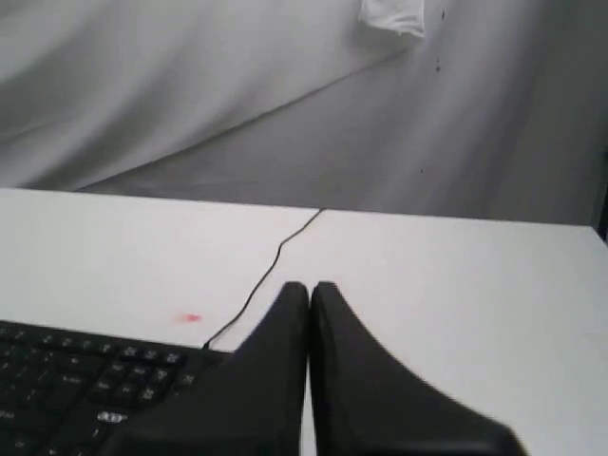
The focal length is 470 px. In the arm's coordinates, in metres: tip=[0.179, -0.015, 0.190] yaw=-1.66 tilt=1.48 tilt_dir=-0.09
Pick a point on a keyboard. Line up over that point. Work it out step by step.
Keyboard: pixel (72, 385)
Where the gripper would land: below the image
Gap right in the image ~ -0.184 m
Gap up in the image ~ 0.185 m
Image right, in the arm's axes = (cos(yaw), sin(yaw)) = (cos(-1.66), sin(-1.66)) = (-0.089, -0.996)
Image up, in the arm's axes = (-sin(yaw), cos(yaw)) = (0.996, -0.089)
Move = gap right * image right + gap up * image up = -0.184 * (-0.089, -0.996) + 0.185 * (0.996, -0.089) = (0.201, 0.167) m
Goal = tip + move = (0.179, -0.015) + (0.201, 0.167) = (0.380, 0.152) m
Distance to move = sqrt(0.201**2 + 0.167**2) = 0.261 m
Lined up before moving (within 0.02 m)? 0.261 >= 0.02, so no
